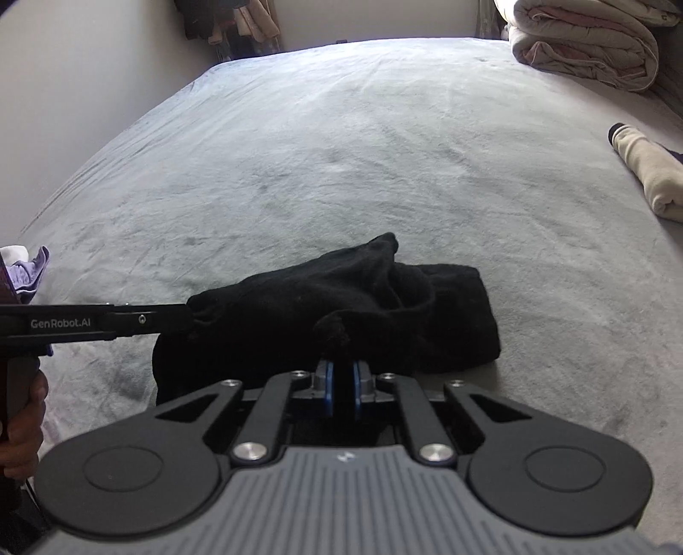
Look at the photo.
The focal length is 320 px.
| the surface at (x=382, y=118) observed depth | 44.7 cm |
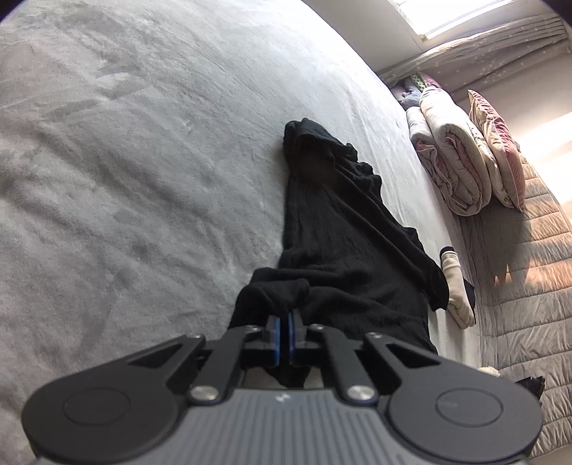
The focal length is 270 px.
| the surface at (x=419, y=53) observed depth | 163.6 cm |
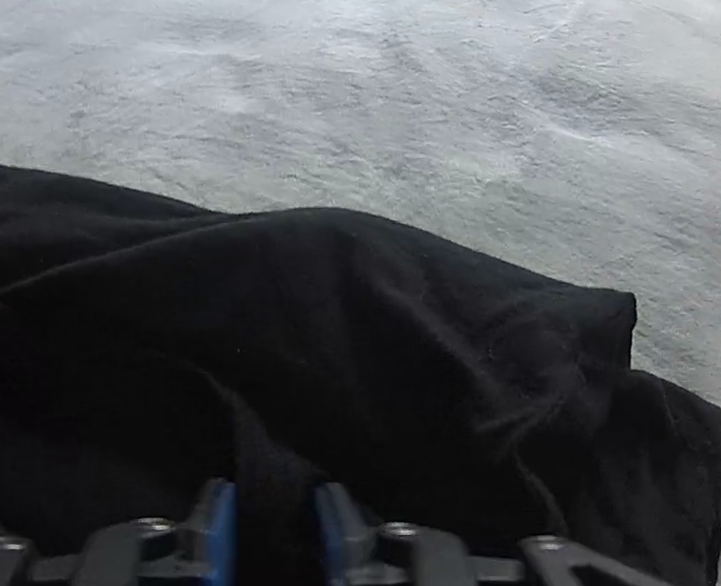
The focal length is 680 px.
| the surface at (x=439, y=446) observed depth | 14.4 cm |
